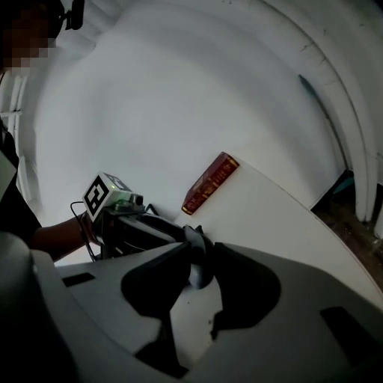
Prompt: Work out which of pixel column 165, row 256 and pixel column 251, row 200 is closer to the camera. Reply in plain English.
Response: Pixel column 165, row 256 is closest.

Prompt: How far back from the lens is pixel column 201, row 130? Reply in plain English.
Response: That's 485 mm.

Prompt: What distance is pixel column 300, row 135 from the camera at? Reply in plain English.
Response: It's 388 mm away.

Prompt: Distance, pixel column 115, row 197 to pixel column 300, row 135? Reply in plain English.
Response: Looks like 770 mm.

